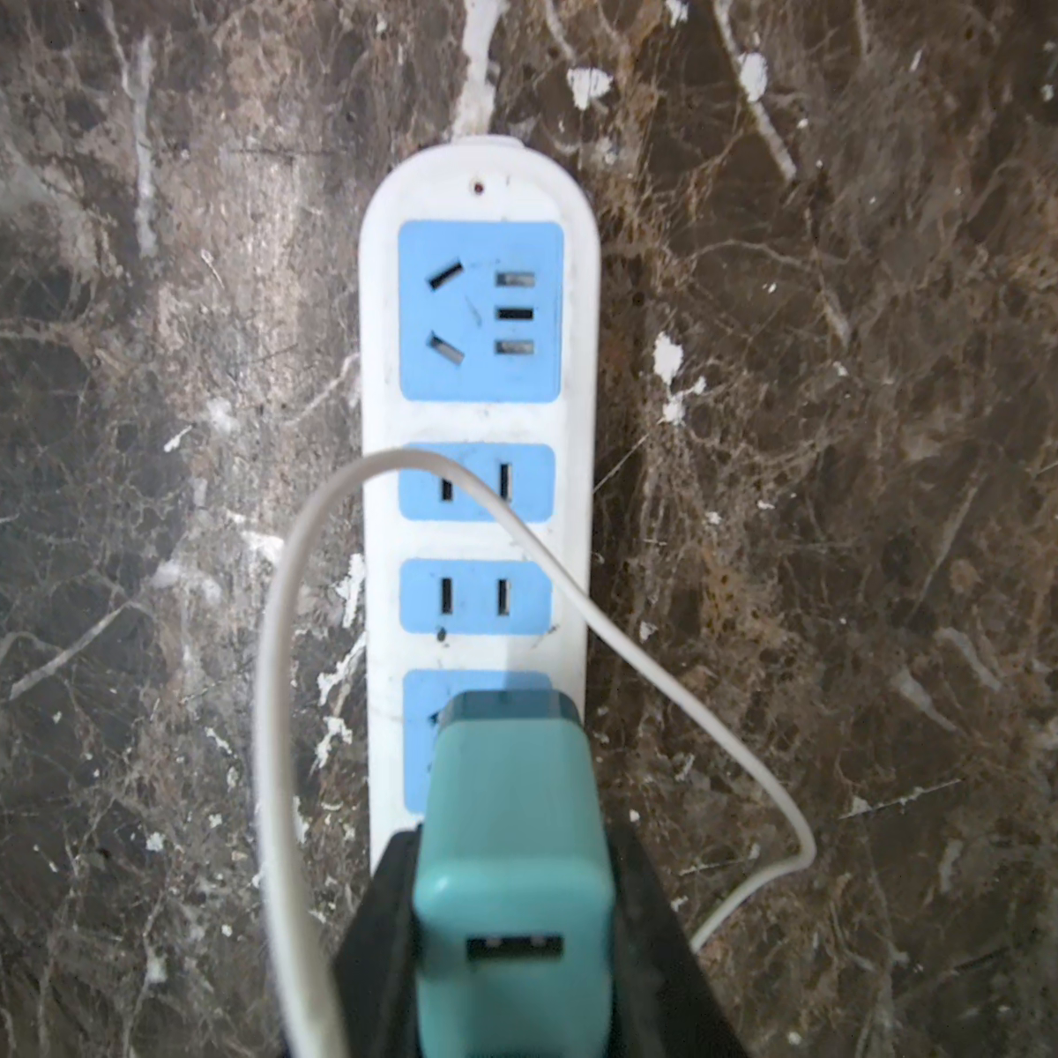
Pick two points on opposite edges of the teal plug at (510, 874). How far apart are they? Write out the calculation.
Physical size ≈ 2.5 cm
Opposite edges: (416, 874), (612, 874)
Size in pixels = 612 - 416 = 196 px
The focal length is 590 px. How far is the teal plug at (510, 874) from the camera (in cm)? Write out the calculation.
Distance = focal length · physical size / size in pixels = 590 · 2.5 / 196 = 7.5 cm
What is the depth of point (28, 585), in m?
0.165
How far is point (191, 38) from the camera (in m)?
0.143
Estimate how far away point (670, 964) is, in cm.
6.5
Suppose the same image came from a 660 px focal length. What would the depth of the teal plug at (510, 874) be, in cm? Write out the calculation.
Distance = focal length · physical size / size in pixels = 660 · 2.5 / 196 = 8.4 cm
